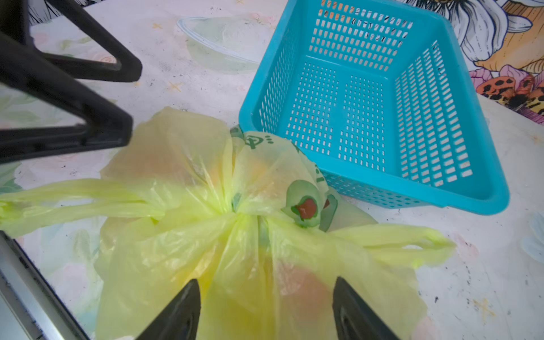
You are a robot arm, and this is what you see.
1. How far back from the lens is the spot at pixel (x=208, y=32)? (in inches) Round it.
about 17 in
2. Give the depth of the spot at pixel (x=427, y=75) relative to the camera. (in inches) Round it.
about 12 in
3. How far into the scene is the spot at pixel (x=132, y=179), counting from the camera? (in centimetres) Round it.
about 13 cm
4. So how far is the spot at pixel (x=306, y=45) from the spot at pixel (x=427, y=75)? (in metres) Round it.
about 0.22 m
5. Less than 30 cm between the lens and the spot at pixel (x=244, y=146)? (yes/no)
yes
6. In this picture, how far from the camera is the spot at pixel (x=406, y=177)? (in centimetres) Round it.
about 28 cm
